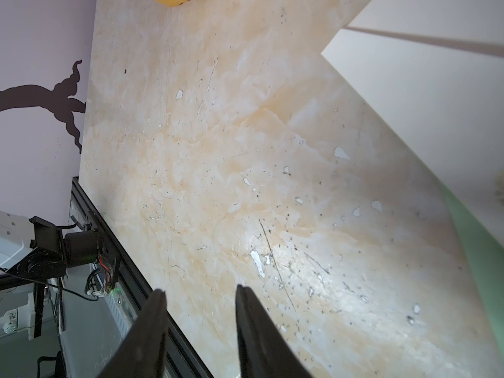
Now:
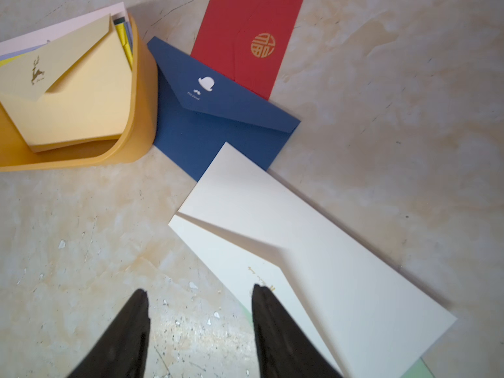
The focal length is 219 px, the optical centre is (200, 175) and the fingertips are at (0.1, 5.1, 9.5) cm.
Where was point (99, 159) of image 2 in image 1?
out of view
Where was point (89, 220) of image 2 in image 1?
[208, 64]
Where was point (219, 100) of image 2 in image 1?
out of view
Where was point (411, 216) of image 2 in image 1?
out of view
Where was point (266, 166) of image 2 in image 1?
out of view
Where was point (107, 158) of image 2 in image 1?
out of view
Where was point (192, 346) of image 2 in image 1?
[315, 235]
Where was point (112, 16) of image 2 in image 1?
out of view
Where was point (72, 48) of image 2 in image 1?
out of view
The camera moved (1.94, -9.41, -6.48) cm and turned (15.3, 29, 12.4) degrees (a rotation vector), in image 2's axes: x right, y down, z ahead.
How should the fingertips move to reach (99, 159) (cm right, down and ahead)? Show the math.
In image 1: out of view, so can't triangulate
Estimated depth ≈ 21.8 cm
Right of the camera ≈ -10.1 cm
Down from the camera ≈ -1.4 cm
From the fingertips = (right, down, depth) - fingertips = (-10.1, -1.4, 21.8) - (0.1, 5.1, 9.5) = (-10.2, -6.5, 12.3) cm
Between the fingers? no
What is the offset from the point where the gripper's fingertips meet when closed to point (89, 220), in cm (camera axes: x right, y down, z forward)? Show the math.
In image 1: (208, 64)
Lens distortion: small, but non-square pixels can throw off triangulation
Estimated depth ≈ 29.9 cm
Right of the camera ≈ -15.2 cm
Down from the camera ≈ 5.8 cm
From the fingertips = (right, down, depth) - fingertips = (-15.2, 5.8, 29.9) - (0.1, 5.1, 9.5) = (-15.3, 0.7, 20.4) cm
Between the fingers? no
